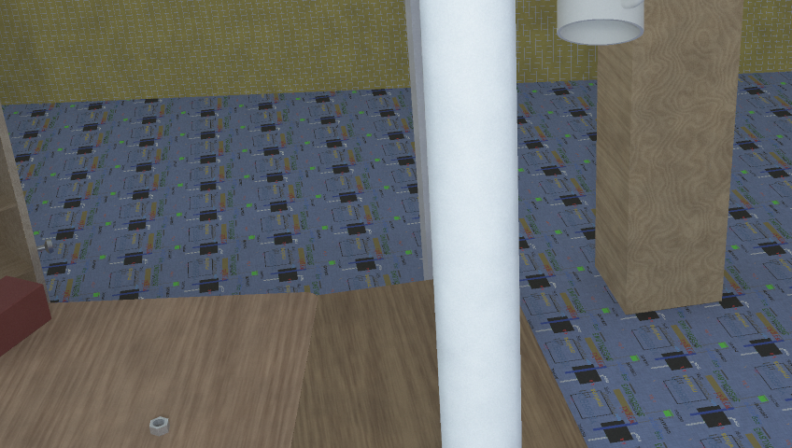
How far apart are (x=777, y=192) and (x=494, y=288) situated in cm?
263.9

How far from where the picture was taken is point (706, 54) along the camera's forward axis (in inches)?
88.16

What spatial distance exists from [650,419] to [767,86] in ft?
5.910

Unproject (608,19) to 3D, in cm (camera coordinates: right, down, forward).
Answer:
(17.5, -16.8, 93.1)

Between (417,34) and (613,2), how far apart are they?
1.268m

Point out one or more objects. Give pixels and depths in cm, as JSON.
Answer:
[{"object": "nut", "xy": [159, 426], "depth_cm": 103.1}]

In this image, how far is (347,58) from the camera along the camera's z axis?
3.800 metres

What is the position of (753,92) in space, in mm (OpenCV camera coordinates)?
(1128, -414, 3579)

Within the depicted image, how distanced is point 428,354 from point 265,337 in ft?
0.560

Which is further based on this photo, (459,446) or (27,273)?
(27,273)

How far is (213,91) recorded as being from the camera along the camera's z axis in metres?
3.888

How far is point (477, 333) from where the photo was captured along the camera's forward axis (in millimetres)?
515

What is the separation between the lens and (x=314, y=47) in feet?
12.432

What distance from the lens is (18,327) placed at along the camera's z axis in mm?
1169

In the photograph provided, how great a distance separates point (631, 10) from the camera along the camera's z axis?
3.080 ft

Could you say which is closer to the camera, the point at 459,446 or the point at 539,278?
the point at 459,446

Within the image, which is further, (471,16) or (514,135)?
(514,135)

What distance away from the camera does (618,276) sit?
8.227 ft
